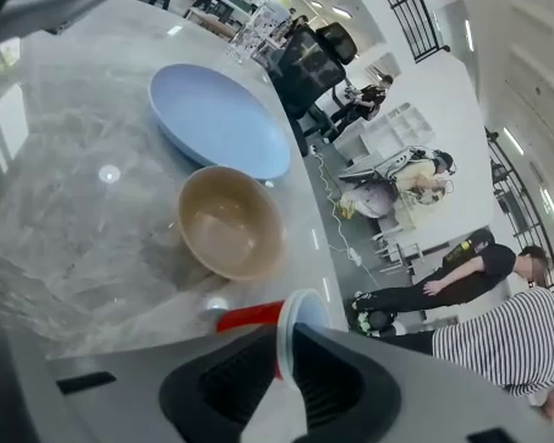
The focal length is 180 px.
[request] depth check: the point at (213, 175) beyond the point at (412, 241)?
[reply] No
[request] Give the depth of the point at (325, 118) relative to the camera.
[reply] 1.3m
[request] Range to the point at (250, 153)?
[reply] 0.3m
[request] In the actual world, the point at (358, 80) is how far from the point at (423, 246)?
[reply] 4.3m
